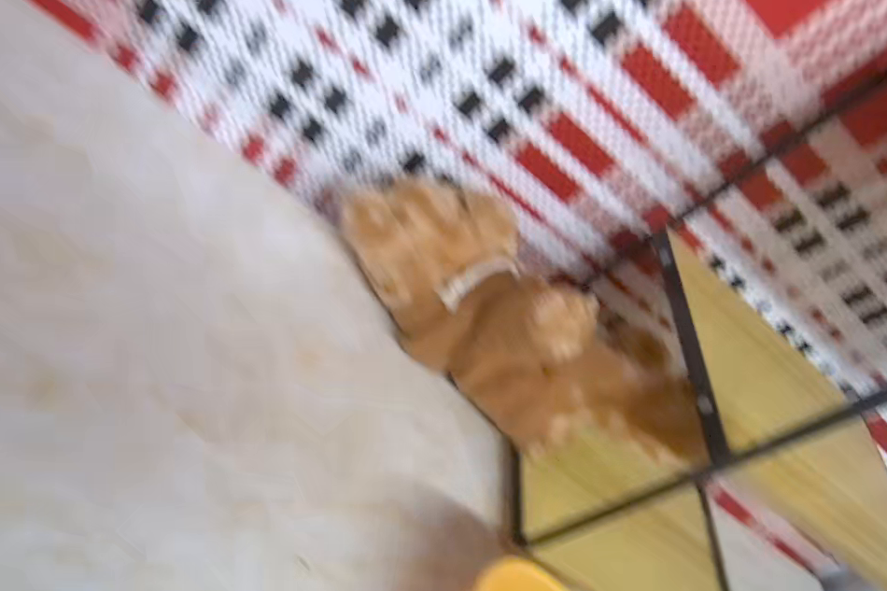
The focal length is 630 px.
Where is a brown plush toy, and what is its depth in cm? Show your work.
Location: (499, 329)
Endpoints: (361, 191), (622, 429)
Span in the image = sqrt((622 - 361)^2 + (429 - 191)^2) = 353 px
Actual span: about 24.9 cm
Distance from the camera = focal length * actual span / span in the image = 630 * 24.9 / 353 = 44.4 cm
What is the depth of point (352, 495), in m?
0.393
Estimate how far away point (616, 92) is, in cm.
45.1
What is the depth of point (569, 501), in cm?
51.6
